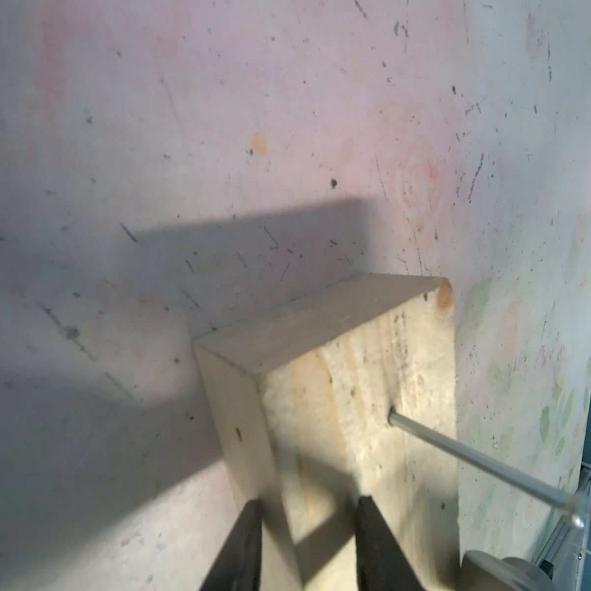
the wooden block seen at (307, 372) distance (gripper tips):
4.4 centimeters
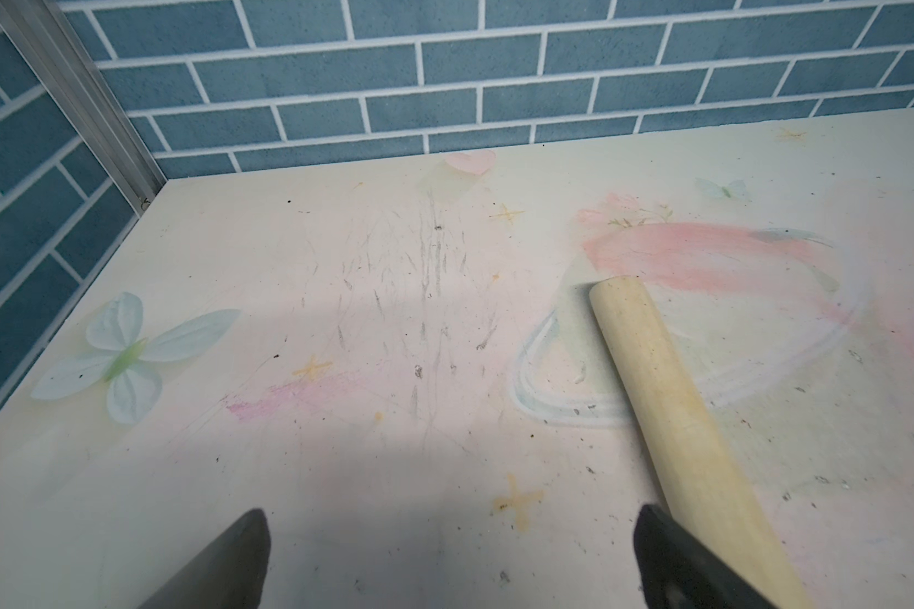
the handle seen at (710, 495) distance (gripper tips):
12.3 centimeters
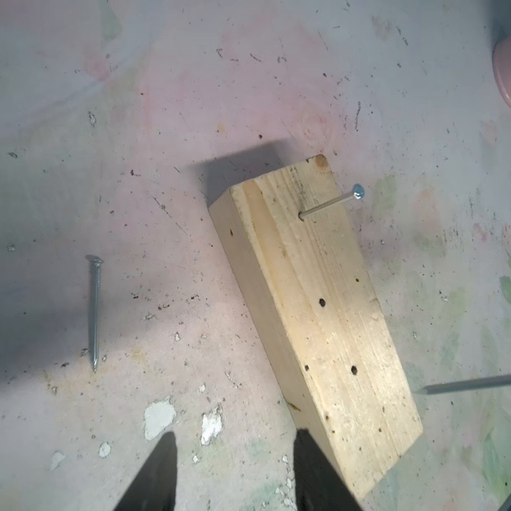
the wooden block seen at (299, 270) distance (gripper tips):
10.4 centimeters
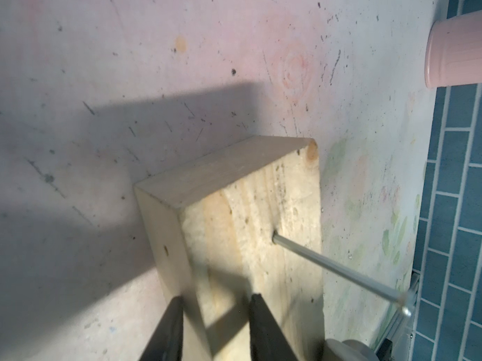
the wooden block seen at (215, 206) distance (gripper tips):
4.4 centimeters
